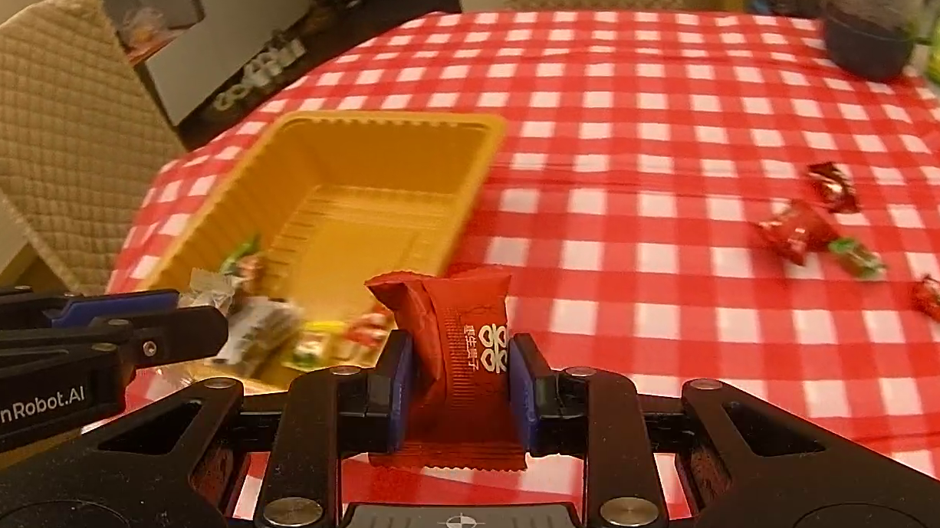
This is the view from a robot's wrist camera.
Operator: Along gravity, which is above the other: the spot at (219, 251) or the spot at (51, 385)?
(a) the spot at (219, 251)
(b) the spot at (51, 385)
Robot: (b)
